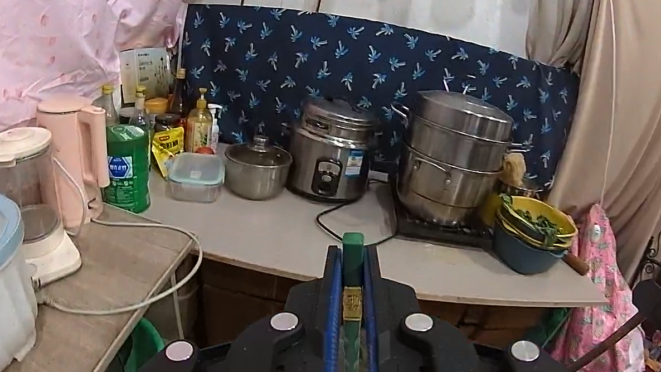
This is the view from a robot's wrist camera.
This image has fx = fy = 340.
Input: Estimate the camera's range to the rice cooker.
Options: 90.2 cm | 181.4 cm | 44.8 cm | 22.3 cm
Output: 90.2 cm
Input: I'm about to grab the steel steamer pot seen at (457, 144). How wide is it?
Options: 28.1 cm | 61.7 cm
Output: 28.1 cm
Input: How far off is the rice cooker seen at (334, 137) from the steel steamer pot seen at (457, 144)?
Options: 6.2 cm | 18.5 cm | 10.7 cm | 32.0 cm
Output: 32.0 cm
